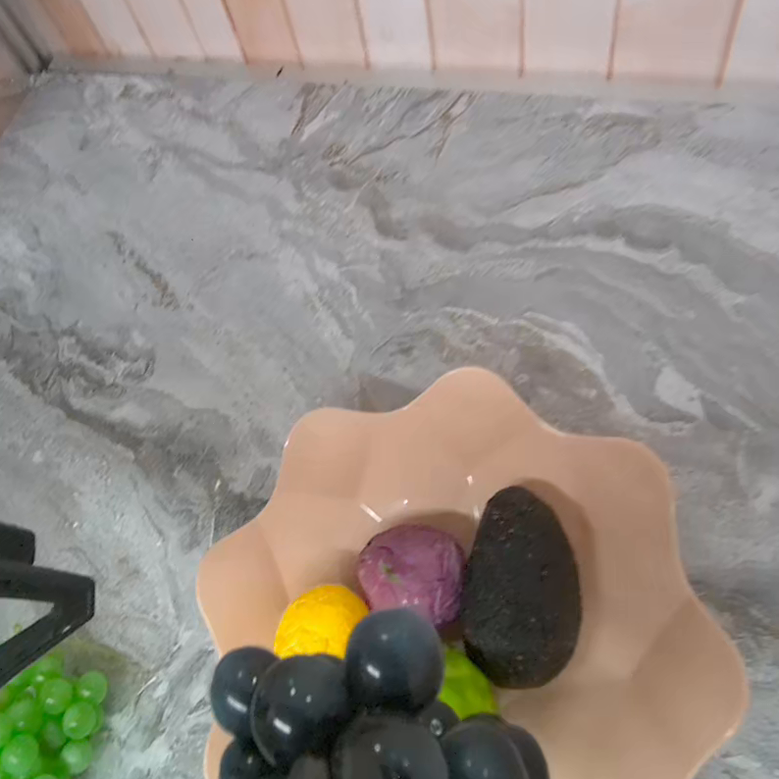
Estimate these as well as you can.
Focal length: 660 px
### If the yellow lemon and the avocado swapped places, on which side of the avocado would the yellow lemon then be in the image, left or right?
Right

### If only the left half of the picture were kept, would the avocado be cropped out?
Yes

